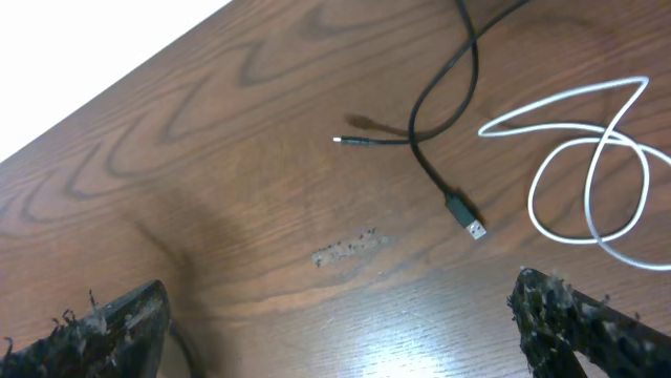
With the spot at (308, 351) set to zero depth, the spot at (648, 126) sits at -10.1cm.
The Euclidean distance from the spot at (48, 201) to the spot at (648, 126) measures 71.4cm.
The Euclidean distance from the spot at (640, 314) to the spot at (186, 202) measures 44.4cm.
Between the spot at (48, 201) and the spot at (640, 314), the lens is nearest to the spot at (640, 314).
